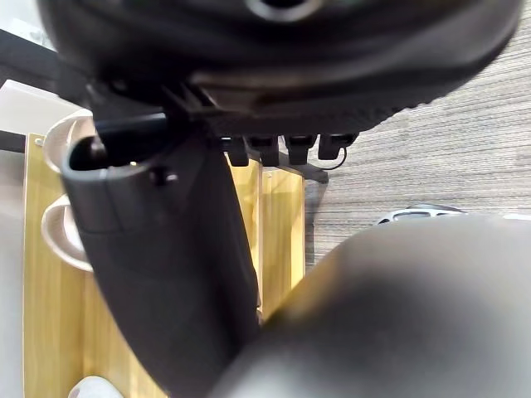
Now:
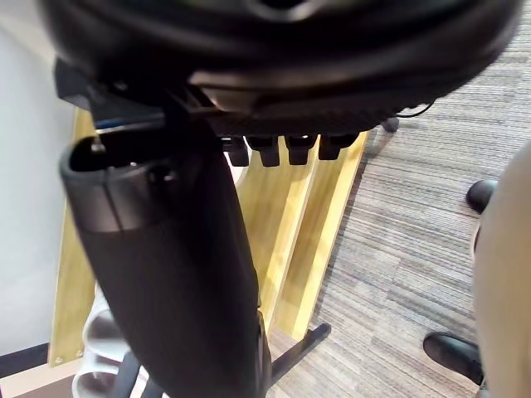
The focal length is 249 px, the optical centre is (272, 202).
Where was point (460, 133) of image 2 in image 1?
[378, 172]
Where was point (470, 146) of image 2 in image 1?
[390, 180]
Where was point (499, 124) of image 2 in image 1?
[405, 158]
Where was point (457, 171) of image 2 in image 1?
[387, 203]
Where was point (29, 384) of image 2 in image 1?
out of view
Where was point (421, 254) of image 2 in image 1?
hidden
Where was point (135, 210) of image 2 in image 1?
on the gripper
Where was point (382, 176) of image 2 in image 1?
[330, 220]
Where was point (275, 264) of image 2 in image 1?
hidden
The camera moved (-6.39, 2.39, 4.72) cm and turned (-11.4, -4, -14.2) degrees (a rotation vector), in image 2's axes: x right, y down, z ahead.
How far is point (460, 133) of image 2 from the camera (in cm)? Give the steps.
Same point in image 1: (378, 172)
Lens distortion: small
Corrected for the turn = (378, 172) rotated by (11.4, 4, 14.2) degrees = (414, 150)
Shift in x = 414 − 460 = -46 px
Pixels from centre = 414 − 272 = 142 px
Depth = (focal length × move right − pixels from centre × move ahead) / shift = (249 × (-6.39) − 142 × 4.72) / (-46) = (-1591.11 − 670.24) / (-46) = -2261.35 / (-46) = 49.2 cm
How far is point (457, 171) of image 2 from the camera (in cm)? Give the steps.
Same point in image 1: (387, 203)
Lens distortion: small
Corrected for the turn = (387, 203) rotated by (11.4, 4, 14.2) degrees = (412, 184)
Shift in x = 412 − 457 = -45 px
Pixels from centre = 412 − 272 = 140 px
Depth = (focal length × move right − pixels from centre × move ahead) / shift = (249 × (-6.39) − 140 × 4.72) / (-45) = (-1591.11 − 660.8) / (-45) = -2251.91 / (-45) = 50.0 cm
